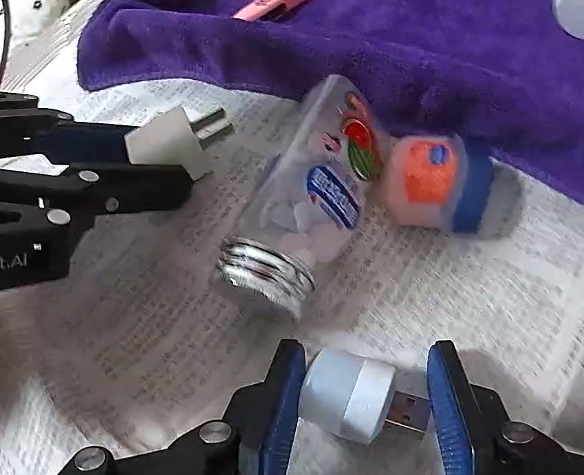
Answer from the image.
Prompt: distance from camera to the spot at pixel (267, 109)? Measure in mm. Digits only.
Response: 190

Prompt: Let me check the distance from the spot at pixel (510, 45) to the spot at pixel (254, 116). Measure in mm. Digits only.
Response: 132

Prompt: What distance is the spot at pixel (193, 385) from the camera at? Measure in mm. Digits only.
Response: 133

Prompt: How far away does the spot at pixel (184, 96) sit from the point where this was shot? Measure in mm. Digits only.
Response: 210

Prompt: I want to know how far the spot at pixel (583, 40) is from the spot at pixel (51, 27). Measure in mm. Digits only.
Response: 432

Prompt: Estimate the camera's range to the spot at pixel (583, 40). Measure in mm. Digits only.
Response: 170

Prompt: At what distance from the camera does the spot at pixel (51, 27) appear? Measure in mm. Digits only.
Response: 325

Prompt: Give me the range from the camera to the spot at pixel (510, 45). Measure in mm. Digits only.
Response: 176

